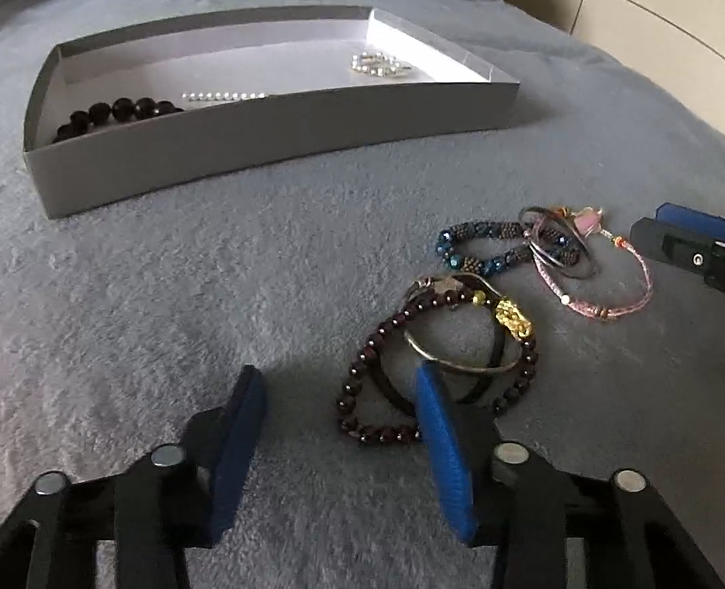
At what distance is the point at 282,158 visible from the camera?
0.631 feet

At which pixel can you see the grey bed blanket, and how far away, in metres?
(71, 300), 0.122 metres

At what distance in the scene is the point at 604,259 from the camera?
19.0 centimetres

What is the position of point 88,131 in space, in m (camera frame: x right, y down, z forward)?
(-0.157, -0.092, 0.187)

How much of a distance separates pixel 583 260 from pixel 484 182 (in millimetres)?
68

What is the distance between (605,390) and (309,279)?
0.394 feet

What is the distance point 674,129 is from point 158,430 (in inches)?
25.81

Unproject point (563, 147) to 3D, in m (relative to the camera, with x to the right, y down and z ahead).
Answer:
(0.154, -0.109, 0.275)

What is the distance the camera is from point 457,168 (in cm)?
21.9

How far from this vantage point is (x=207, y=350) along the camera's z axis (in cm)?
12.3

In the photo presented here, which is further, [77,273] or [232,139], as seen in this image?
[232,139]

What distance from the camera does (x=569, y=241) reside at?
7.43 inches

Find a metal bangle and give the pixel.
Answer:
[467,360]

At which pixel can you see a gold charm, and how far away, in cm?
[513,317], 14.4 cm

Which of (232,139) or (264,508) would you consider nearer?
(264,508)

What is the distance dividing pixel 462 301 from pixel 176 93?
8.84 inches

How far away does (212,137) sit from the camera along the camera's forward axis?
16.2cm

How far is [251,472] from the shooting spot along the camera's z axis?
102 millimetres

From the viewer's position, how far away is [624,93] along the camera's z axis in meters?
0.474

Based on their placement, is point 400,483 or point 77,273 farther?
point 77,273

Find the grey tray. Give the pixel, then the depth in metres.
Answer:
(273,145), 0.184 metres

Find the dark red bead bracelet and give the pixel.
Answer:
[376, 368]
